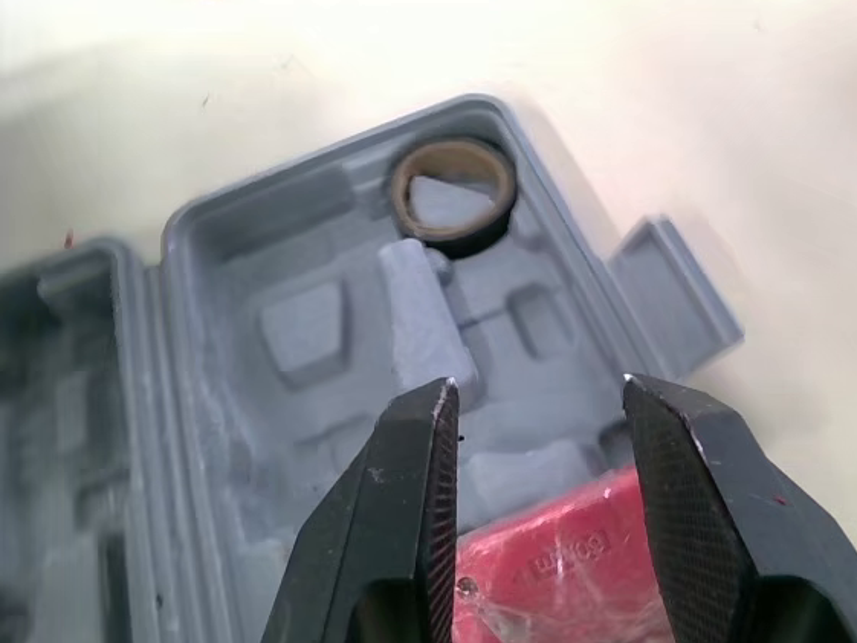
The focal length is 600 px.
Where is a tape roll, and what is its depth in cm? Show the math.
Location: (460, 162)
Edges: (391, 199), (514, 199)
Apparent span = 514 - 391 = 123 px
True span ≈ 3.9 cm
Distance from the camera = focal length · true span / apparent span = 600 · 3.9 / 123 = 19.0 cm
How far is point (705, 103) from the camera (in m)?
0.202
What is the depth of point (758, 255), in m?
0.174
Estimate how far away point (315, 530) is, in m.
0.064
